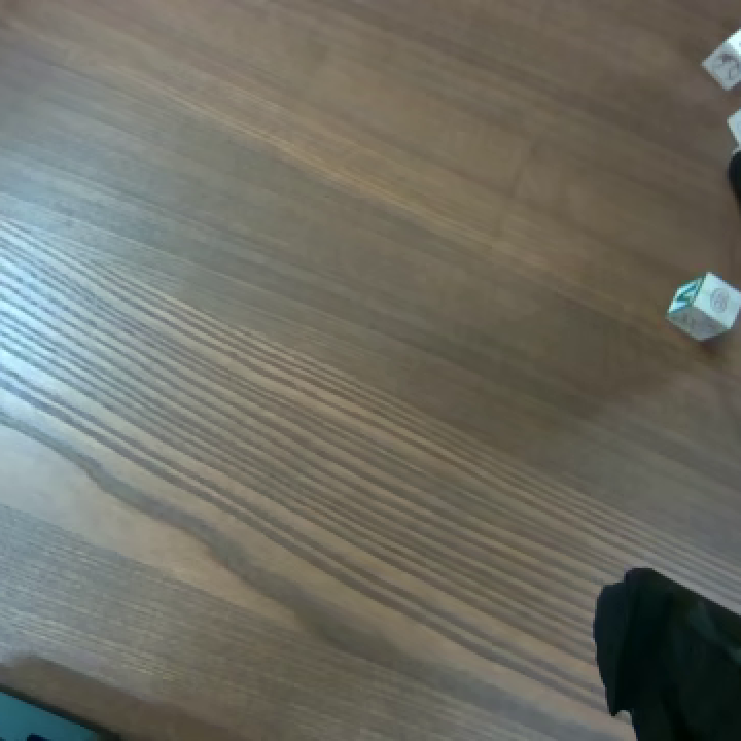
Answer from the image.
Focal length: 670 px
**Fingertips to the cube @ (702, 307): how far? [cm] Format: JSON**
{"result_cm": 44.0}

